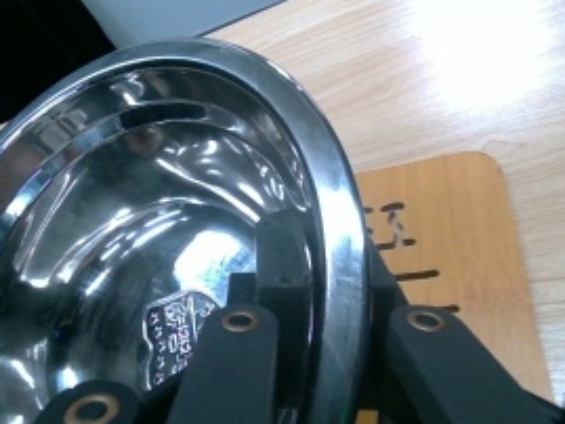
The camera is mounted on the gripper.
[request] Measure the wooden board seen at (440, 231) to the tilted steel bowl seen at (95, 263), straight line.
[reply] approx. 13 cm
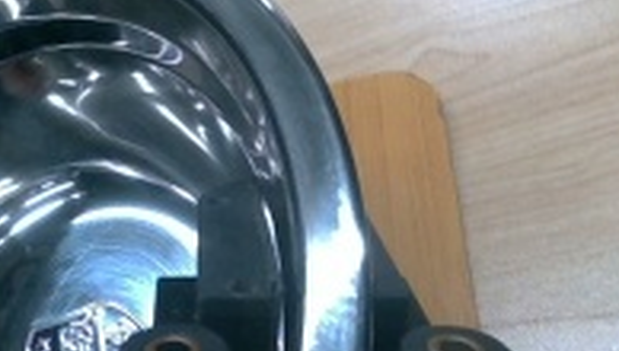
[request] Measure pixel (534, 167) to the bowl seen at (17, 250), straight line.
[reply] approx. 11 cm
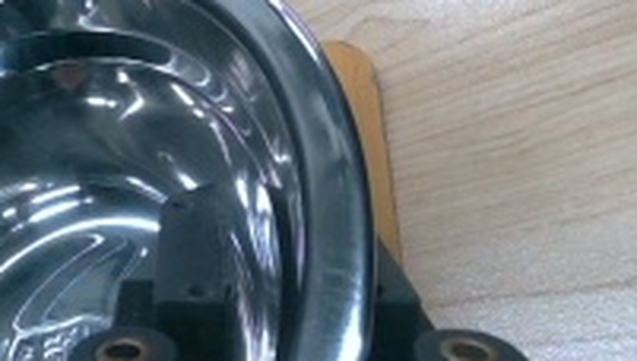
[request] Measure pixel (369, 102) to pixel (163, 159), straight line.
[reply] approx. 4 cm
